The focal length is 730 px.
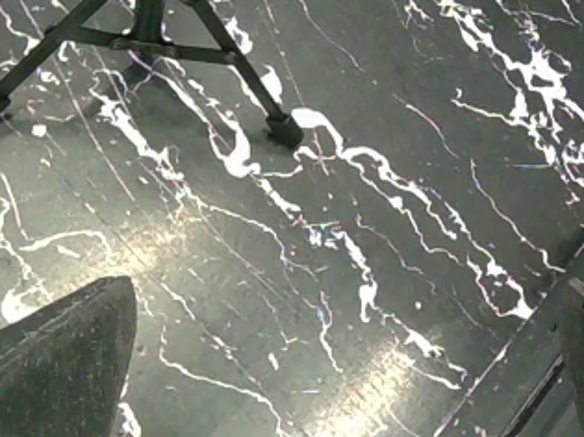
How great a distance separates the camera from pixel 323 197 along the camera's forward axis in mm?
403

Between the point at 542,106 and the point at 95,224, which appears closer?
the point at 95,224

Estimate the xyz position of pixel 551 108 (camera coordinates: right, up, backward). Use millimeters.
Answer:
(169, 71, -458)

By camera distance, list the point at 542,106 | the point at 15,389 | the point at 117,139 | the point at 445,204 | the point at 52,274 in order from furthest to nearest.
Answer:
the point at 542,106 > the point at 445,204 > the point at 117,139 > the point at 52,274 > the point at 15,389

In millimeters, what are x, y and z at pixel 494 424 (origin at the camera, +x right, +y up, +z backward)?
(112, -114, -394)

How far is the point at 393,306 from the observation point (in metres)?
0.395

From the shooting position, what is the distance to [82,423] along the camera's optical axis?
0.127 metres

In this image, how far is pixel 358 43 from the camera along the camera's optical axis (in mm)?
436

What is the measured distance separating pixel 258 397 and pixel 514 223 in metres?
0.184

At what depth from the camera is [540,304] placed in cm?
41.9

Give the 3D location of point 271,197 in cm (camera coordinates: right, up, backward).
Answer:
(-1.0, 1.1, -39.6)

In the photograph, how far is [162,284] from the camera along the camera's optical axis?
37.0 cm

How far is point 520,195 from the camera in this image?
43.4cm

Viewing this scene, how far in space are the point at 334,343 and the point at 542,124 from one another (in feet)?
0.653

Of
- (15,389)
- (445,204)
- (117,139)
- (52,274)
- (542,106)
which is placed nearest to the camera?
(15,389)

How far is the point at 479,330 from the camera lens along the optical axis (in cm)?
40.3

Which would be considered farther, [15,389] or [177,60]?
[177,60]

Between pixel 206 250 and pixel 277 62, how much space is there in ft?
0.391

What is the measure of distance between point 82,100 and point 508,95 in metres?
0.256

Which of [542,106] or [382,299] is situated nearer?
[382,299]

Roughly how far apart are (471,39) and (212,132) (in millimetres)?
182

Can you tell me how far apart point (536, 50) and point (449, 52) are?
0.215 feet

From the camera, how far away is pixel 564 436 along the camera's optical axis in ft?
1.314
